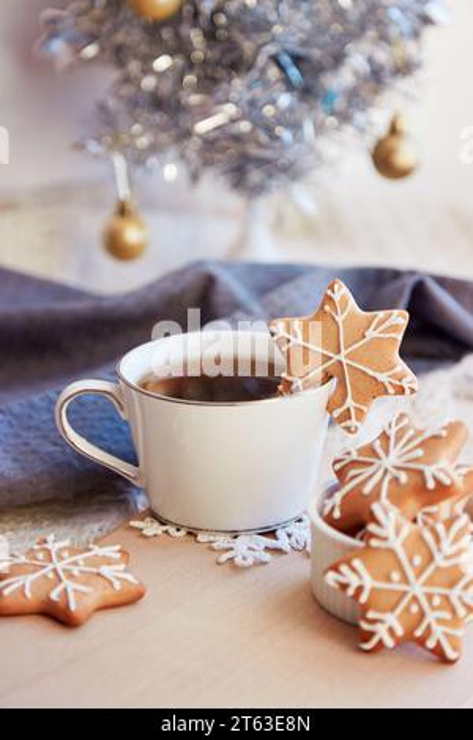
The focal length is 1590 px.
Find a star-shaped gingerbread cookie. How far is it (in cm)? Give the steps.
Location: (346, 355)
Endpoints: (278, 318), (412, 392)
Span in the image = √((412 - 278)² + (392 - 318)²) = 153 px
Physical span ≈ 5.9 cm
Distance from the camera = focal length · physical span / span in the image = 1590 · 5.9 / 153 = 61.3 cm
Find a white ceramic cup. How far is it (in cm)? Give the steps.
Location: (210, 441)
Endpoints: (62, 394), (314, 476)
Span in the image = √((314 - 62)² + (476 - 394)²) = 265 px
Physical span ≈ 10.3 cm
Distance from the camera = focal length · physical span / span in the image = 1590 · 10.3 / 265 = 61.8 cm
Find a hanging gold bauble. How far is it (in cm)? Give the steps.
Location: (396, 151)
Endpoints: (393, 178), (398, 115)
Span in the image = √((398 - 393)² + (178 - 115)²) = 63 px
Physical span ≈ 3.9 cm
Distance from the camera = focal length · physical span / span in the image = 1590 · 3.9 / 63 = 98.4 cm
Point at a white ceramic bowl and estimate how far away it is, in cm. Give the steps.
Location: (327, 558)
Endpoints: (322, 492), (339, 617)
Span in the image = √((339 - 322)² + (617 - 492)²) = 126 px
Physical span ≈ 4.5 cm
Distance from the camera = focal length · physical span / span in the image = 1590 · 4.5 / 126 = 56.8 cm
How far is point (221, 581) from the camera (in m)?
0.594
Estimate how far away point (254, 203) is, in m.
1.082
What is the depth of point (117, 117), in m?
1.024
